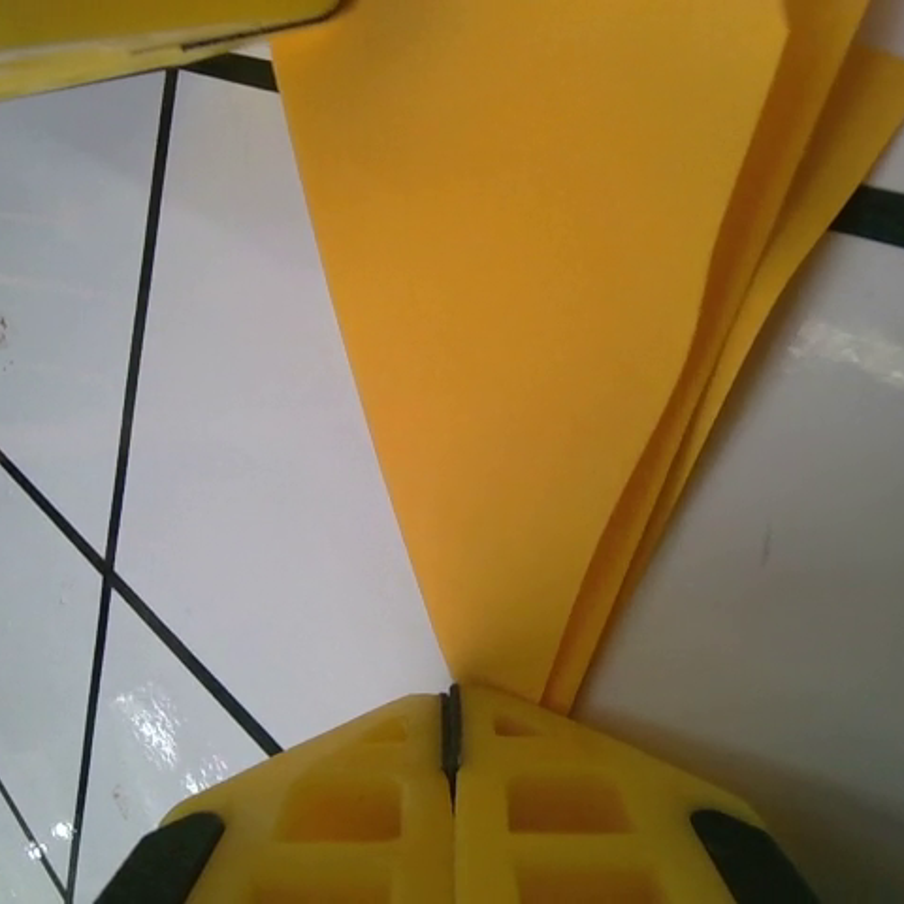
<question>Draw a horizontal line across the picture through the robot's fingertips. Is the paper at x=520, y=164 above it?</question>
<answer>Yes.</answer>
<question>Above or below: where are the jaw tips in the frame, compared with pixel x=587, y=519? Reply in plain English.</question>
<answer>In the frame, the jaw tips are below pixel x=587, y=519.</answer>
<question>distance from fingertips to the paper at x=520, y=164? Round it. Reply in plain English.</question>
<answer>Measured from the fingertips, the paper at x=520, y=164 is 7 cm away.</answer>
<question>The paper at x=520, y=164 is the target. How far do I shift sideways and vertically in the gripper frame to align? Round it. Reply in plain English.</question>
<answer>Aligning the claw with the paper at x=520, y=164 in the tool frame takes 1 cm right and 7 cm up.</answer>
